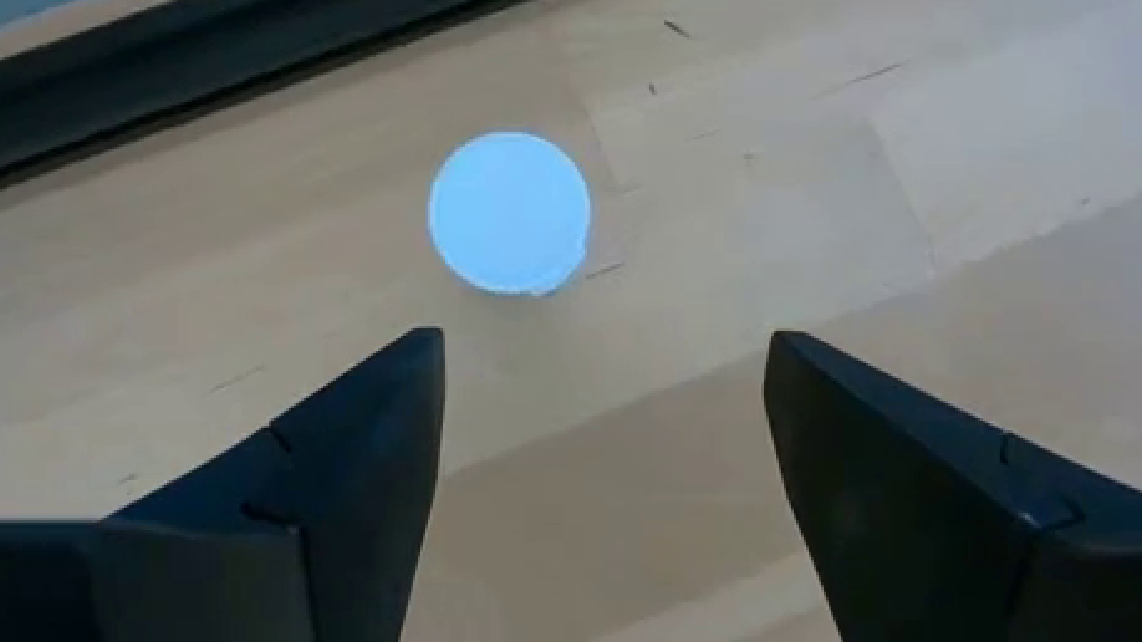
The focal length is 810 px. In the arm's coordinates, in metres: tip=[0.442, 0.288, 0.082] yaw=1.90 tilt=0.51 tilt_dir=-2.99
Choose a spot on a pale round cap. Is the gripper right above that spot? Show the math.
Pale round cap: at (511, 212)
Going straight down, the gripper lands at: (544, 373)
Error right in the picture ~ -0.012 m
Error up in the picture ~ 0.026 m
Picture right, in the arm's axes = (cos(yaw), sin(yaw)) = (cos(1.90), sin(1.90)) = (-0.323, 0.946)
Picture up, in the arm's axes = (-sin(yaw), cos(yaw)) = (-0.946, -0.323)
Move = error right * picture right + error up * picture up = -0.012 * (-0.323, 0.946) + 0.026 * (-0.946, -0.323) = (-0.021, -0.020) m
Goal = tip + move = (0.442, 0.288) + (-0.021, -0.020) = (0.421, 0.268) m
Distance to move = sqrt((-0.021)**2 + (-0.020)**2) = 0.029 m
Lined up (within 0.02 m)? 0.029 >= 0.02, so no
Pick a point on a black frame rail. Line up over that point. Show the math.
Black frame rail: at (227, 21)
Going straight down, the gripper lands at: (544, 373)
Error right in the picture ~ -0.072 m
Error up in the picture ~ 0.077 m
Picture right, in the arm's axes = (cos(yaw), sin(yaw)) = (cos(1.90), sin(1.90)) = (-0.323, 0.946)
Picture up, in the arm's axes = (-sin(yaw), cos(yaw)) = (-0.946, -0.323)
Move = error right * picture right + error up * picture up = -0.072 * (-0.323, 0.946) + 0.077 * (-0.946, -0.323) = (-0.050, -0.093) m
Goal = tip + move = (0.442, 0.288) + (-0.050, -0.093) = (0.392, 0.195) m
Distance to move = sqrt((-0.050)**2 + (-0.093)**2) = 0.106 m
Lined up before moving (within 0.02 m)? 0.106 >= 0.02, so no
